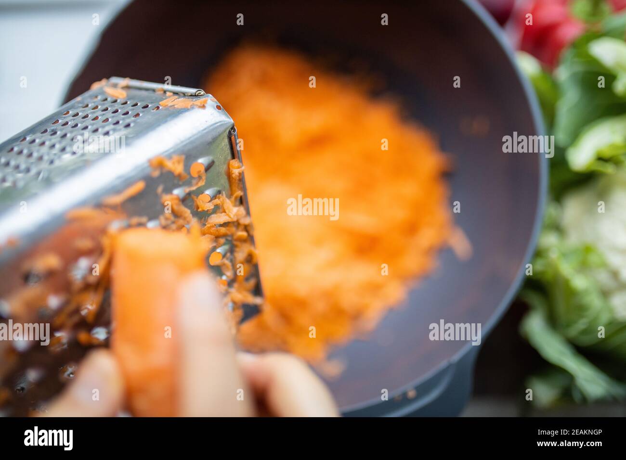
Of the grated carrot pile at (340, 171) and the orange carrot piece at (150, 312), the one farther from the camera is the grated carrot pile.
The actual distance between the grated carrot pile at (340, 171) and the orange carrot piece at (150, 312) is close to 7.9 in.
